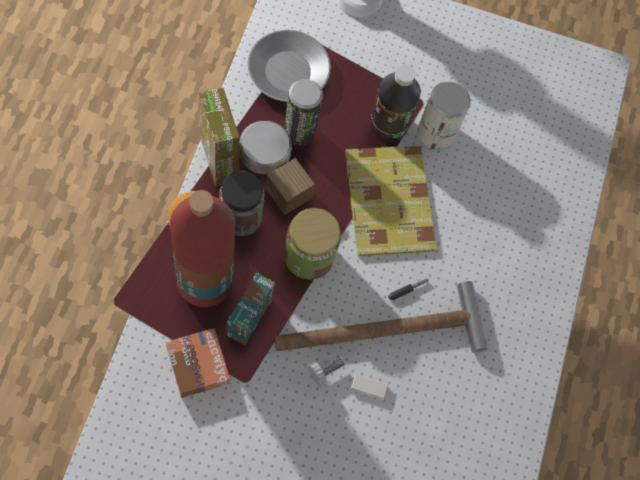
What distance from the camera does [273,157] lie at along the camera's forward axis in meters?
1.627

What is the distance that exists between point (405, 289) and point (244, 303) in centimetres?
26.9

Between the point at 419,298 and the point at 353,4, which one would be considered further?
the point at 353,4

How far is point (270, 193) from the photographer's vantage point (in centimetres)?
163.2

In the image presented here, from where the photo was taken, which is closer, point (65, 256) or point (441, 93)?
point (441, 93)

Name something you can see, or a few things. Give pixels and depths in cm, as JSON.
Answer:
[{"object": "box", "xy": [250, 309], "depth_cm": 148.1}, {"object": "can", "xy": [303, 111], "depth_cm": 156.5}]

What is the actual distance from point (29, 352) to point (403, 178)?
1.065 metres

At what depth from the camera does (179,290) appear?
5.120 feet

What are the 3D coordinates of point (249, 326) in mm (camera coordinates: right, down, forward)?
(-104, 128, 1484)

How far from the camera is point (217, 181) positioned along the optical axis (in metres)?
1.618

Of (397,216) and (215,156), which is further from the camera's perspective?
(397,216)

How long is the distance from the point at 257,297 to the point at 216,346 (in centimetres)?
10.0

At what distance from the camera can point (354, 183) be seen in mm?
1651

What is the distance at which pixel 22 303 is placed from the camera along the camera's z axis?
7.586 feet

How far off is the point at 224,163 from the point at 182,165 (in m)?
0.933

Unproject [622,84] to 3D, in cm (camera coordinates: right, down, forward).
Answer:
(53.8, -27.6, 178.1)

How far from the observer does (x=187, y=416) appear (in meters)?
1.497

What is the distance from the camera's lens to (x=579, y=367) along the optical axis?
7.795 ft
